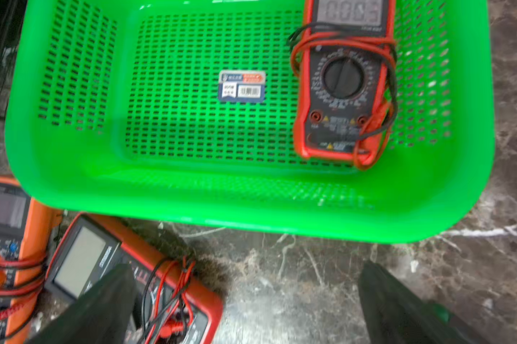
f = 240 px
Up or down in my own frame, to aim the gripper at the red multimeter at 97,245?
Down.

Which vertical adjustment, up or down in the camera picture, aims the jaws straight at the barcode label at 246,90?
Up.

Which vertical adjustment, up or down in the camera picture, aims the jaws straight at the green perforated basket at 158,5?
Up.

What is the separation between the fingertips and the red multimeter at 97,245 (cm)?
Roughly 23.1 centimeters.

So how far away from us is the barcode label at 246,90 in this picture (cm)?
Roughly 27.8 centimeters.

